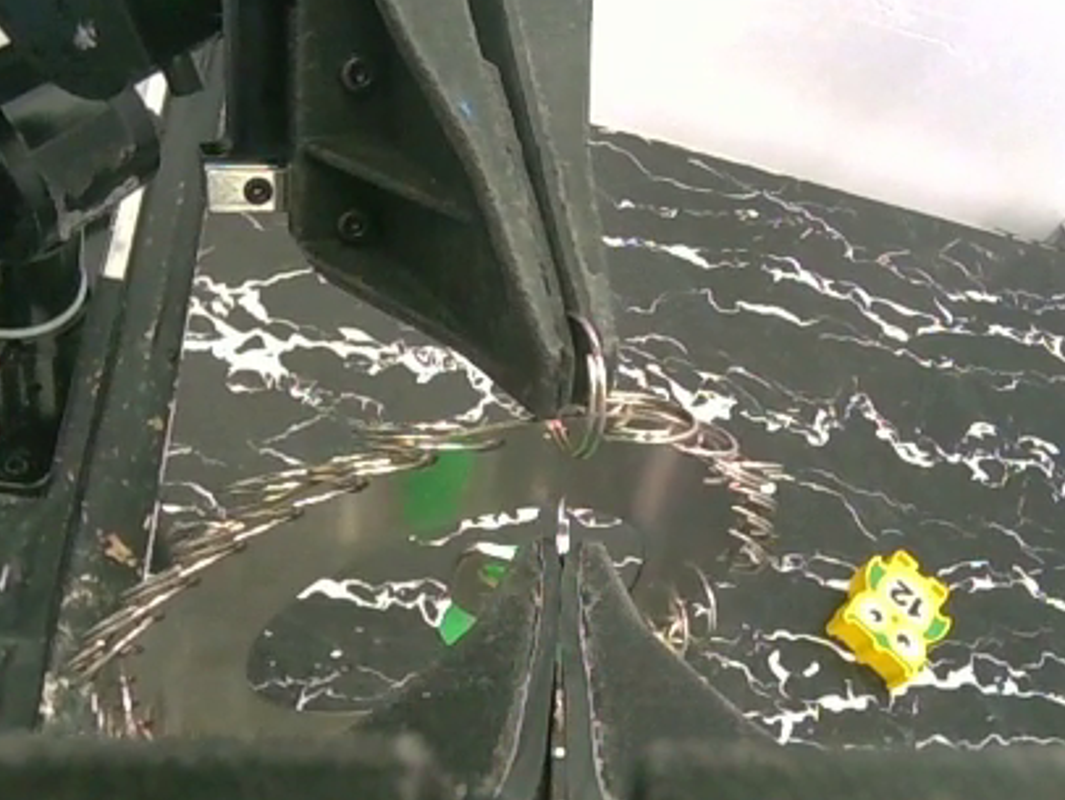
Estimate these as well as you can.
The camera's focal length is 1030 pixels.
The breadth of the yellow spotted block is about 5.1 centimeters.
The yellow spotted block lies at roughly 54.7 centimeters from the camera.
